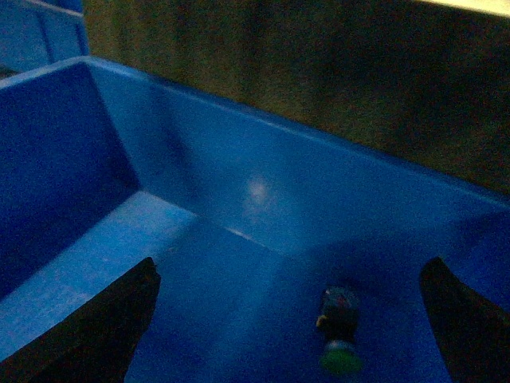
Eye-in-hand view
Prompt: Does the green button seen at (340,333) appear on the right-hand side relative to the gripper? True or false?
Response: true

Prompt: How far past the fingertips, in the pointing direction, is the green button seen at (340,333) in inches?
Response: approximately 4.7 inches

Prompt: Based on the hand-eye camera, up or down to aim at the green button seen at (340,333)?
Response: down

